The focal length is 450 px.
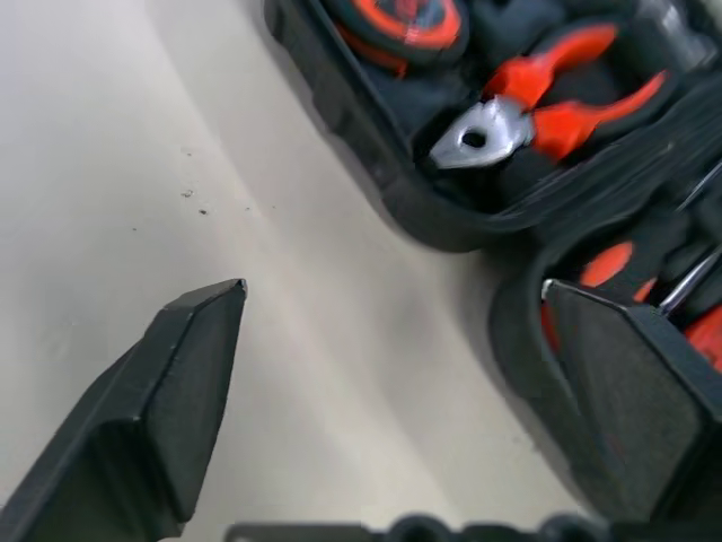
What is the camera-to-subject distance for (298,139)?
16.6 centimetres

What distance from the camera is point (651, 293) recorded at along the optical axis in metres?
0.161

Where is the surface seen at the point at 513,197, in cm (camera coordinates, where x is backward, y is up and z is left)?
(-15.4, 2.6, -5.4)

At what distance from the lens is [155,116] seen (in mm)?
152

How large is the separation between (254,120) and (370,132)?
0.047 meters

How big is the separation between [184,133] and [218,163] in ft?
0.051

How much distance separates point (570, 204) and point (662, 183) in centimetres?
4.6

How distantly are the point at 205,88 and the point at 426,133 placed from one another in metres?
0.082

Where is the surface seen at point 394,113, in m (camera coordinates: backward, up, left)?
(-0.146, 0.053, -0.011)

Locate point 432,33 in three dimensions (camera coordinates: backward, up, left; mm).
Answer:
(-156, 85, -26)

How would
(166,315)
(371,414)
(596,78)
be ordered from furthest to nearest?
(596,78)
(371,414)
(166,315)

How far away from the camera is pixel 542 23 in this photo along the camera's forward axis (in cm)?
18.2

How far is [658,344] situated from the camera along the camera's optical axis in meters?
0.068

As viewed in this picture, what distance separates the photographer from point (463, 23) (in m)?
0.164

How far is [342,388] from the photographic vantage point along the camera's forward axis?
14.1 centimetres

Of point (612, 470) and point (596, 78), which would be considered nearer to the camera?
point (612, 470)

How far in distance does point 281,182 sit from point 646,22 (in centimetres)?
17.6

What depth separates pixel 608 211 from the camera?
0.155 m

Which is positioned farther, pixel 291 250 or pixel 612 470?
pixel 291 250

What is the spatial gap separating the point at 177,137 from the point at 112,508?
0.411 feet

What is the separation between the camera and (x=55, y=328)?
12.0cm

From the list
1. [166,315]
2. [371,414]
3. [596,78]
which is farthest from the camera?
[596,78]
